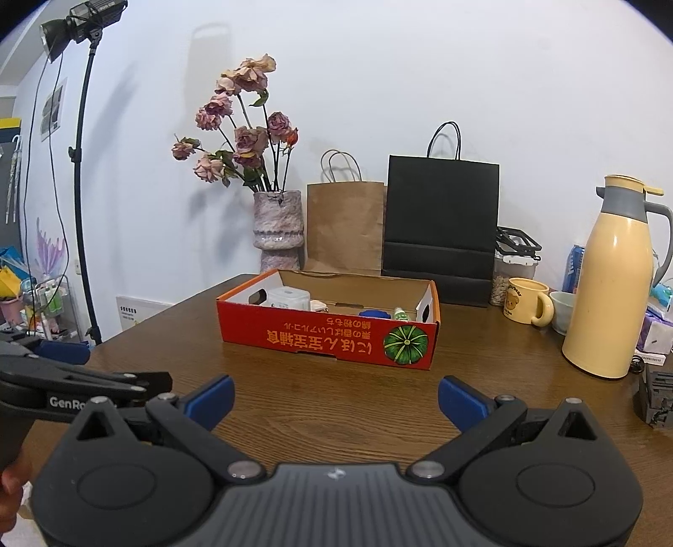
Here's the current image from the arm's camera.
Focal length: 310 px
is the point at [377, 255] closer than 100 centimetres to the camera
yes
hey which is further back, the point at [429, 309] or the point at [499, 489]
the point at [429, 309]
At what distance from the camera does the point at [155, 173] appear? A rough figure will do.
approx. 95 centimetres
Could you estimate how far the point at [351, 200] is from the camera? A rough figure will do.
approx. 75 centimetres
